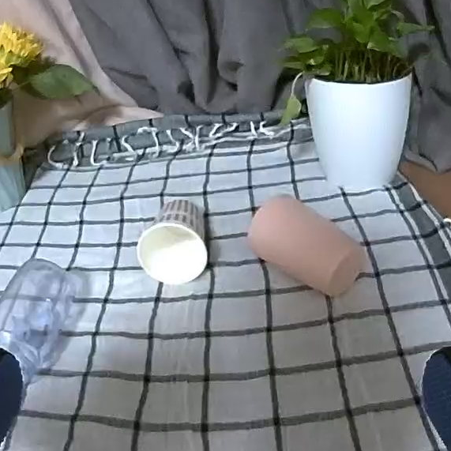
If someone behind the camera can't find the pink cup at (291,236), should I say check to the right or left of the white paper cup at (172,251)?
right
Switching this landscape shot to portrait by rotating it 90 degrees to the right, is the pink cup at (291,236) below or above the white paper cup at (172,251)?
below
